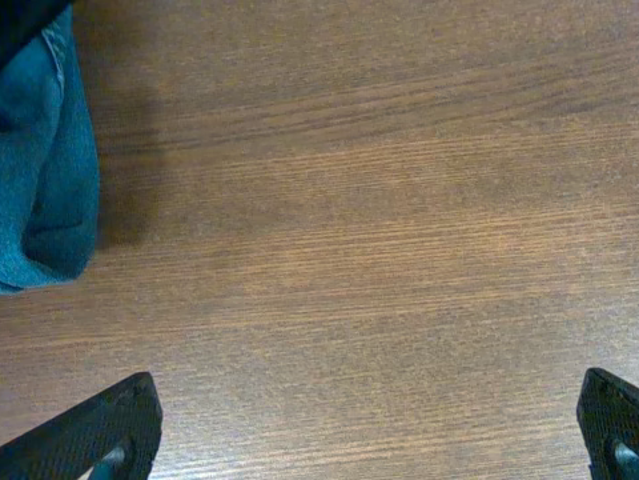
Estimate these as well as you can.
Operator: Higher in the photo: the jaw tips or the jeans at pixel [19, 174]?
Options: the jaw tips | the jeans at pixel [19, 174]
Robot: the jeans at pixel [19, 174]
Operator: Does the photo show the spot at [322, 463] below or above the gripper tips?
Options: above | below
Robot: below
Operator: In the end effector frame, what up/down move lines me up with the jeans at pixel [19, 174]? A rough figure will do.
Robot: Up 13 mm.
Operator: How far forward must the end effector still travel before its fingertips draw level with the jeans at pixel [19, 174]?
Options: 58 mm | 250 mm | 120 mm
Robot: 120 mm
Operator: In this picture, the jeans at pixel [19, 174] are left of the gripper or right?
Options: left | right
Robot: left
